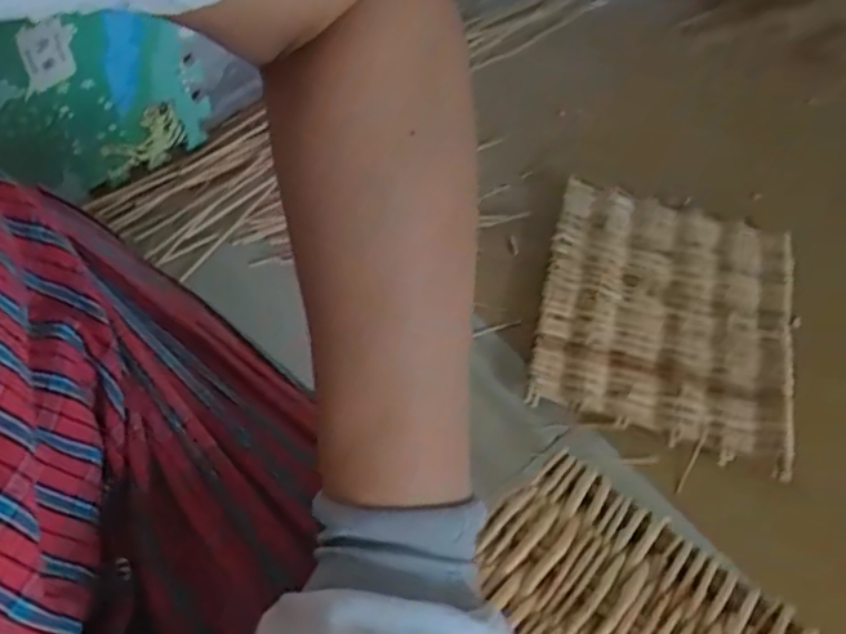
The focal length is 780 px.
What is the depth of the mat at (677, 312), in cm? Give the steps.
Edges: (539, 306), (794, 372)
Physical size ~ 29.2 cm
Size in pixels = sqrt((794 - 539)**2 + (372 - 306)**2) = 263 px
Depth = focal length * physical size / size in pixels = 780 * 29.2 / 263 = 86.6 cm
